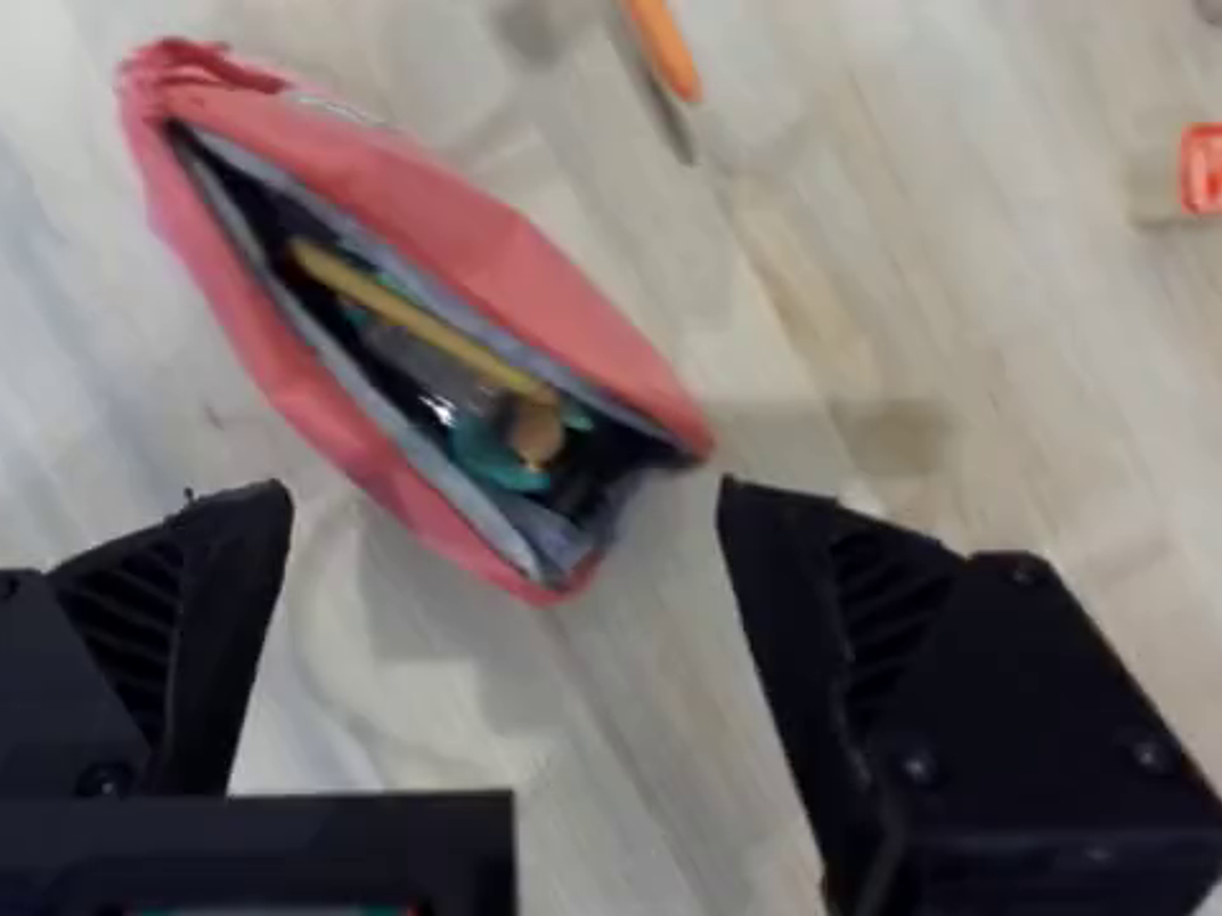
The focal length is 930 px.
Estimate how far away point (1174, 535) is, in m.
0.354
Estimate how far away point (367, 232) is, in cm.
28.8
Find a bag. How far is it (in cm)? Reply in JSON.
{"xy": [413, 332], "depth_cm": 32.7}
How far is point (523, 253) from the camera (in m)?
0.292
